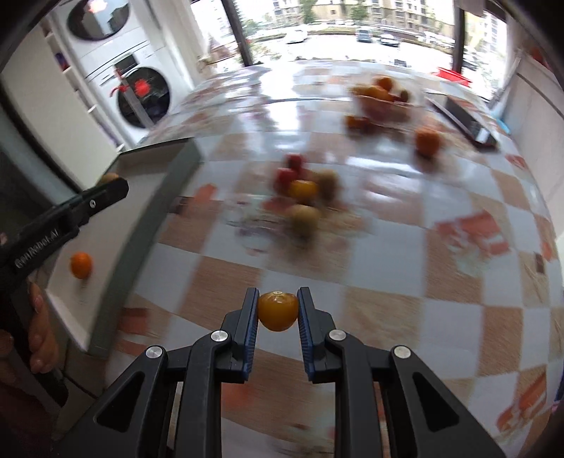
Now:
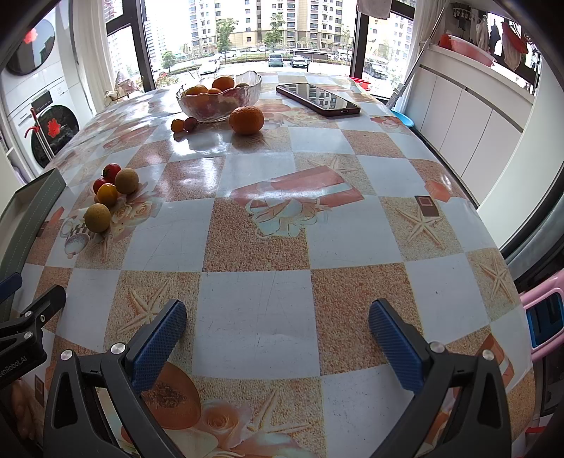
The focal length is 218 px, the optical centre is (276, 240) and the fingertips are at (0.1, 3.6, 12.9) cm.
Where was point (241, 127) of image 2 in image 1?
[423, 148]
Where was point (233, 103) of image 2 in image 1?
[404, 114]
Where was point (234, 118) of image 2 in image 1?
[419, 138]
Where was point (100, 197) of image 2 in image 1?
[298, 194]
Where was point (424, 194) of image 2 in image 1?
[539, 252]
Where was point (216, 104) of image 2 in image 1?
[389, 111]
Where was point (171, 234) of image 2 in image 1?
[393, 257]
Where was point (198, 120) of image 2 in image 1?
[371, 121]
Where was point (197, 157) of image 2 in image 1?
[388, 171]
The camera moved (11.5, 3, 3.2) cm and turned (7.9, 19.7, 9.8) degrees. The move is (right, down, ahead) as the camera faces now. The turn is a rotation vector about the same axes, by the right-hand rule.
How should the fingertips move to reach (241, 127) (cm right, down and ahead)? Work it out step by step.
In image 1: (423, 148)
Lens distortion: too large to triangulate
Depth by eye ≈ 21.5 cm
Right of the camera ≈ -3.9 cm
Down from the camera ≈ -12.5 cm
Offset = (right, down, depth) − fingertips = (-3.9, -12.5, 21.5) − (0.1, 3.6, 12.9) = (-4.0, -16.1, 8.6) cm
Is that point where the fingertips would close? no
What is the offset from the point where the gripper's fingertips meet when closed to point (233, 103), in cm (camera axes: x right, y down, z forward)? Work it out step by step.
In image 1: (404, 114)
Lens distortion: too large to triangulate
Depth by eye ≈ 23.2 cm
Right of the camera ≈ -5.5 cm
Down from the camera ≈ -17.5 cm
Offset = (right, down, depth) − fingertips = (-5.5, -17.5, 23.2) − (0.1, 3.6, 12.9) = (-5.6, -21.1, 10.3) cm
Is that point where the fingertips would close? no
